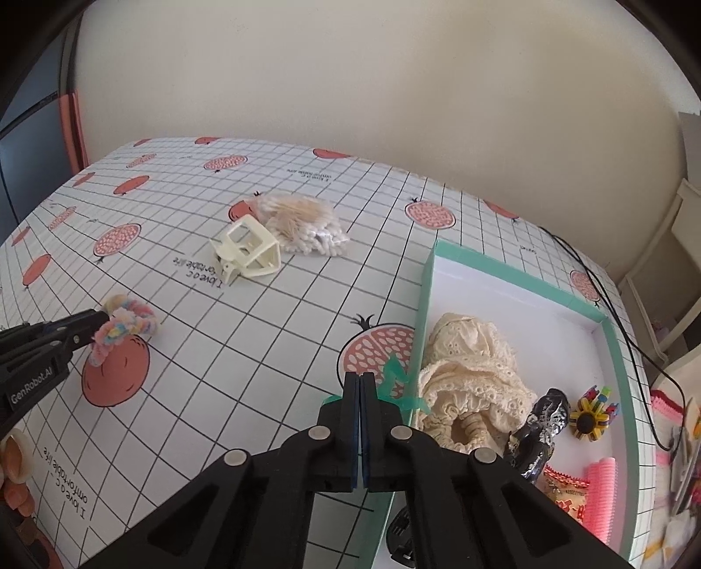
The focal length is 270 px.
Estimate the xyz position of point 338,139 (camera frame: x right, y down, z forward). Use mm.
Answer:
(-31, -316, 432)

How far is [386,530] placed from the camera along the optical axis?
0.09m

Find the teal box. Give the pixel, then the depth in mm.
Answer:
[517,272], 215 mm

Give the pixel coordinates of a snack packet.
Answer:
(568, 493)

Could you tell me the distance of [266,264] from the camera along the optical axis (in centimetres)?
20.9

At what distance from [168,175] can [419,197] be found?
39.0 centimetres

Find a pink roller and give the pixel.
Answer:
(603, 495)

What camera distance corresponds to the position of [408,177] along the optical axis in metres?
0.37

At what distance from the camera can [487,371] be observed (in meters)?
0.12

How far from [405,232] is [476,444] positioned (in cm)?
21.9

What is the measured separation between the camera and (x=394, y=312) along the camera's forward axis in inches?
7.93

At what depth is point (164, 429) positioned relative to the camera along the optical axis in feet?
0.39

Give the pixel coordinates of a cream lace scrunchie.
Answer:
(469, 385)

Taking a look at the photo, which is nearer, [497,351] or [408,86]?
[497,351]

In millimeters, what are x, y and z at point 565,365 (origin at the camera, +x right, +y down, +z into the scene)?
(192, 52, 188)

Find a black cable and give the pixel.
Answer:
(614, 315)

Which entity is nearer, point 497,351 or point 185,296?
point 497,351

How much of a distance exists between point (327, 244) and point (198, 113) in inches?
23.84

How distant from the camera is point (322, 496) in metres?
0.12

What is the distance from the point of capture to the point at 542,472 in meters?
0.12

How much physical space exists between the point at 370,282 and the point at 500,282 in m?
0.12

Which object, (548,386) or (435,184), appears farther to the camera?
(435,184)

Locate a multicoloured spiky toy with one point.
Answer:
[592,416]
